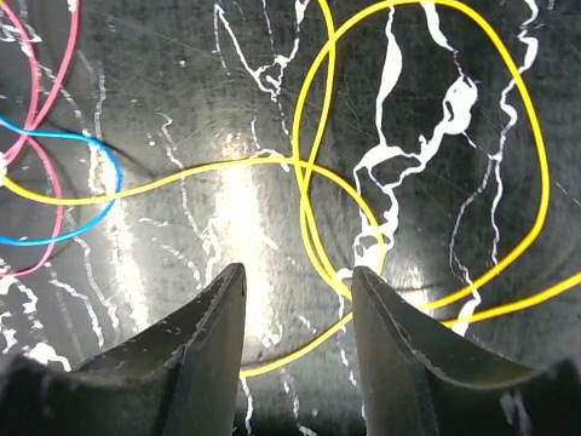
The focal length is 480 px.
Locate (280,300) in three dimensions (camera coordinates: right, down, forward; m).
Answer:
(-0.005, 0.039, 0.222)

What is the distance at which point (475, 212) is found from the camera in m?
0.185

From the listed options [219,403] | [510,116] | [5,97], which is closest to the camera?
[219,403]

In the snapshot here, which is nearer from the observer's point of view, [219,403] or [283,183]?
[219,403]

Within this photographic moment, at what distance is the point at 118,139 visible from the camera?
21.1 cm

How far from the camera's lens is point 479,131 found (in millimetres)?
174

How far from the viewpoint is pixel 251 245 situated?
8.45 inches

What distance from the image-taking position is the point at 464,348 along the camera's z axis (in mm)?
80

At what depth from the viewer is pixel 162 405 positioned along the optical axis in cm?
5.9

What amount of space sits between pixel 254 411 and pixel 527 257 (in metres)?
0.156

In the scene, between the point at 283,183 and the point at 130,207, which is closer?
the point at 283,183

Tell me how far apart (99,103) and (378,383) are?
172 mm

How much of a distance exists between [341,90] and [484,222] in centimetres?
7.7

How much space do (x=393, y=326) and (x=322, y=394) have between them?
0.159 m

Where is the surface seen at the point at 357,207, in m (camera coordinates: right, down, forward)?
(0.028, -0.004, 0.196)

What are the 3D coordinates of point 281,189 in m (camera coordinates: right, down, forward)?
(-0.004, -0.012, 0.201)

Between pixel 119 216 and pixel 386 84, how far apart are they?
5.35 inches

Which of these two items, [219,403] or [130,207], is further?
[130,207]

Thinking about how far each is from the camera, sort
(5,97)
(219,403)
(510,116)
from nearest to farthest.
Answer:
(219,403), (510,116), (5,97)

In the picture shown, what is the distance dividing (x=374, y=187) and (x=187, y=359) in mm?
131

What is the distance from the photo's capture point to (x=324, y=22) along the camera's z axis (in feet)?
0.567

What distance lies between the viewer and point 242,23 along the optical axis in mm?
180

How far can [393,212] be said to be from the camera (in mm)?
193
